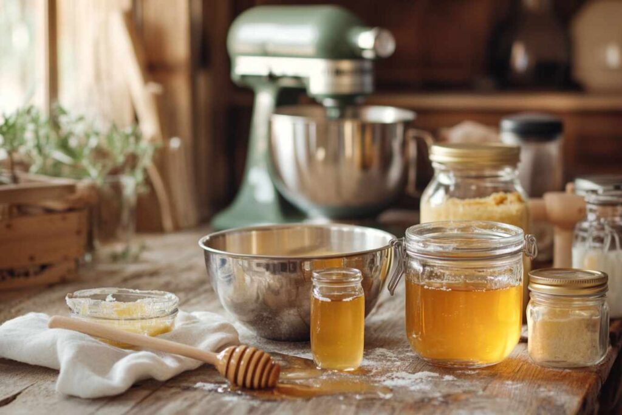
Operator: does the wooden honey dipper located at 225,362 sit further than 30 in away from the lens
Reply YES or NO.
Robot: YES
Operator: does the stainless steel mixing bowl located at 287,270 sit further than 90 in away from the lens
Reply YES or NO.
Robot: NO
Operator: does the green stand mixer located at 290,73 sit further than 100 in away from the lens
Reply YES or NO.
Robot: NO
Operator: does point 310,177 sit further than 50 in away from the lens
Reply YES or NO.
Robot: YES
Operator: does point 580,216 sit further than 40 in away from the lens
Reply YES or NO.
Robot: YES
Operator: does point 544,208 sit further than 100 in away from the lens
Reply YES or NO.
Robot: NO
